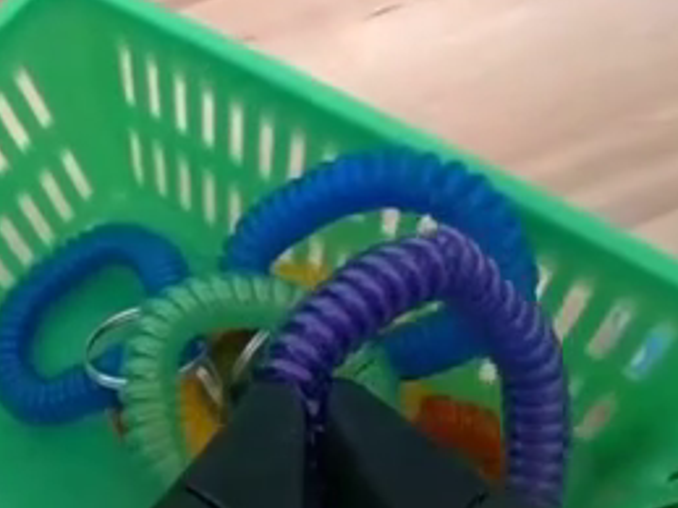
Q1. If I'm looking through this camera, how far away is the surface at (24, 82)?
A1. approximately 16.5 centimeters

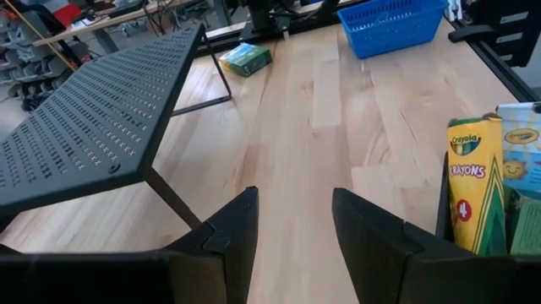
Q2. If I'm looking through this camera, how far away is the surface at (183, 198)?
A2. approximately 35.9 centimeters

